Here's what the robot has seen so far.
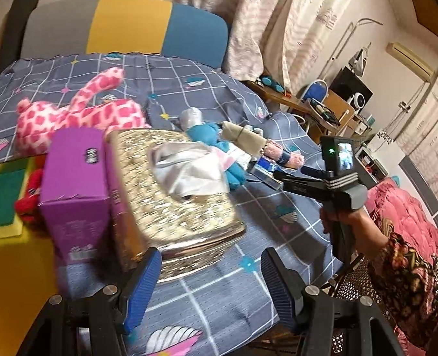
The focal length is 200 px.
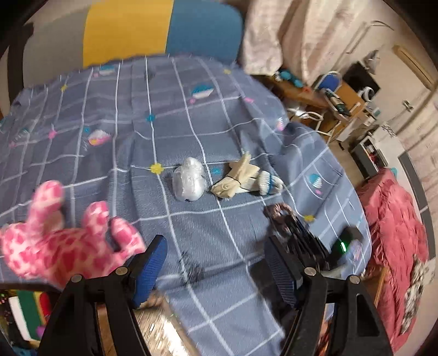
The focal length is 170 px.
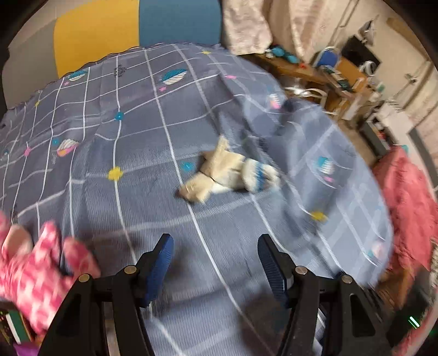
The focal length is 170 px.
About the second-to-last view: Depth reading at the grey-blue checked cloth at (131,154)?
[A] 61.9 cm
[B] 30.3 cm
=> [B]
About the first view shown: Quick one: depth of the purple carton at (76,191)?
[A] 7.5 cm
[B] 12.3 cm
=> [B]
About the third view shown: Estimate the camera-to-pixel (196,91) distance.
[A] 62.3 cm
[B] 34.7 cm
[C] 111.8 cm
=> [B]
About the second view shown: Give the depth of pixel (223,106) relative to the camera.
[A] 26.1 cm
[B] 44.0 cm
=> [B]
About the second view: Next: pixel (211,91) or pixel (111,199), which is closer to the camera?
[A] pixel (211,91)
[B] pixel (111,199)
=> [B]
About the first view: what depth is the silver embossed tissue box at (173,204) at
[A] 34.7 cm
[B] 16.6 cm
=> [B]
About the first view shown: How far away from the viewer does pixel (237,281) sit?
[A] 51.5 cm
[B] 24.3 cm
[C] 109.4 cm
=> [B]
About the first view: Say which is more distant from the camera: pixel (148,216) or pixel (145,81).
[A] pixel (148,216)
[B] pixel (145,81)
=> [B]
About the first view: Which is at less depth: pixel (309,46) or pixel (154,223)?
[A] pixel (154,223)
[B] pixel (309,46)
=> [A]
